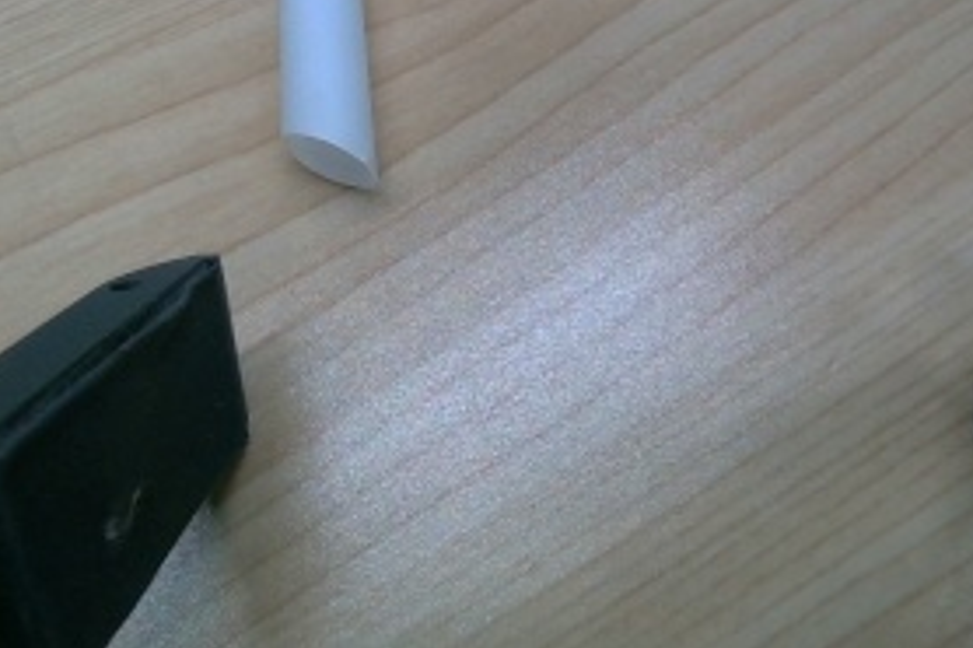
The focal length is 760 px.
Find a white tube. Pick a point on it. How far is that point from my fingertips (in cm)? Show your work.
Where the fingertips would meet: pixel (631, 311), depth: about 11.2 cm
White tube: pixel (323, 36), depth: about 10.7 cm
Forward = object depth - fingertip depth = 10.7 - 11.2 = -0.5 cm
Right of the fingertips: about -4.4 cm
Down from the fingertips: about -3.9 cm
Total distance = sqrt(forward^2 + right^2 + down^2) = sqrt((-0.5)^2 + (-4.4)^2 + (-3.9)^2) = 5.9 cm
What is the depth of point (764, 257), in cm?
10.6
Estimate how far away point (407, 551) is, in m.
0.090
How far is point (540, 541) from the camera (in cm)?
9.1
